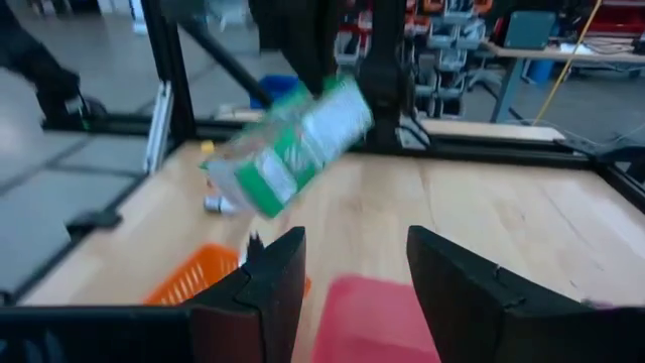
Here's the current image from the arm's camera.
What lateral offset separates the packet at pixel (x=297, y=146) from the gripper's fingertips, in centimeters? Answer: Left: 3.0 cm.
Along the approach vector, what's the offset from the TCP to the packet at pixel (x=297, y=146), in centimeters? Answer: 12.7 cm.
